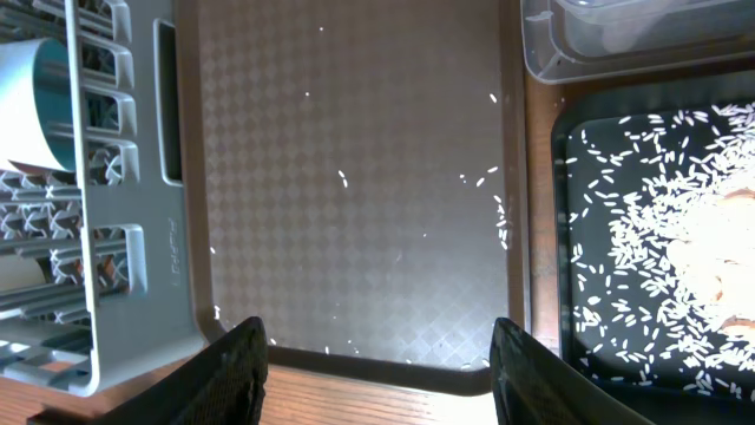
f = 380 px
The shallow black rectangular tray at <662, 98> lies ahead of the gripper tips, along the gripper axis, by 15.8 cm.
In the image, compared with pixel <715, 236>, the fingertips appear lower.
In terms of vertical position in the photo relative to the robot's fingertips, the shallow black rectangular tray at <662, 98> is further up.
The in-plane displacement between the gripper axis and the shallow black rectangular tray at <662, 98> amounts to 16.7 cm right and 3.9 cm up.
